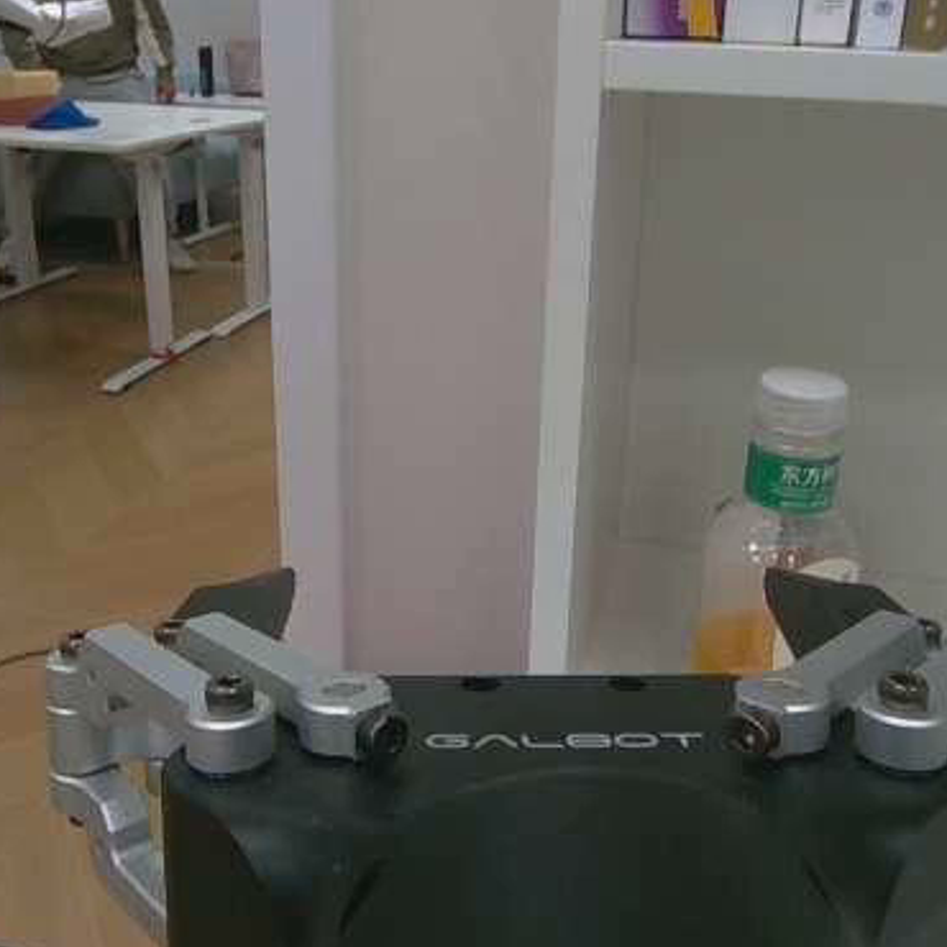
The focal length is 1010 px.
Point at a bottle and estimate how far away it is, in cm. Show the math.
Location: (787, 523)
Edge pixels: (715, 516), (848, 531)
Apparent size = √((848 − 715)² + (531 − 516)²) = 134 px
Real size ≈ 5.9 cm
Depth = focal length × real size ÷ apparent size = 1010 × 5.9 ÷ 134 = 44.5 cm
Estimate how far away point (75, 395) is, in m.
2.884
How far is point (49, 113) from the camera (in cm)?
297.8
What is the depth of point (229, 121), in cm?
333.0
